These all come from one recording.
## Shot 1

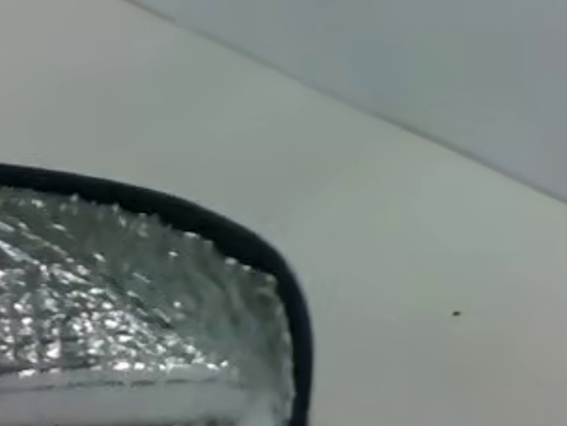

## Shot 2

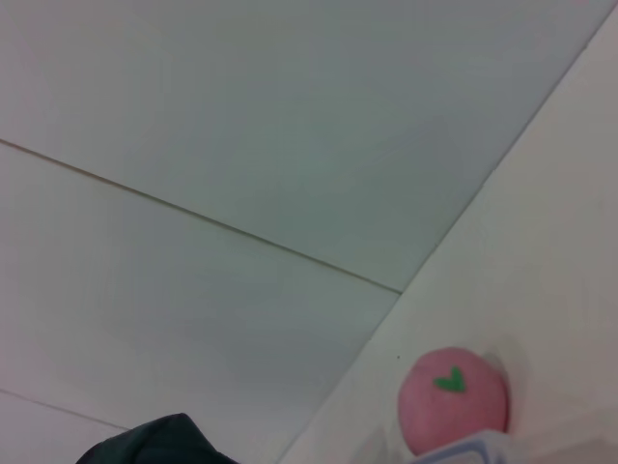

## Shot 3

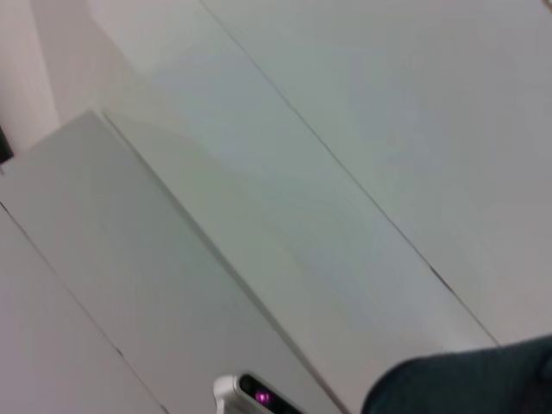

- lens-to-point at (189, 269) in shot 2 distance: 54.0 cm.
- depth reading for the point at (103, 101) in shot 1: 47.9 cm.
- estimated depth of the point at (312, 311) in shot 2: 57.2 cm.
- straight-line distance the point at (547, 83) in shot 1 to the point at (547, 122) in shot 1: 1.6 cm.
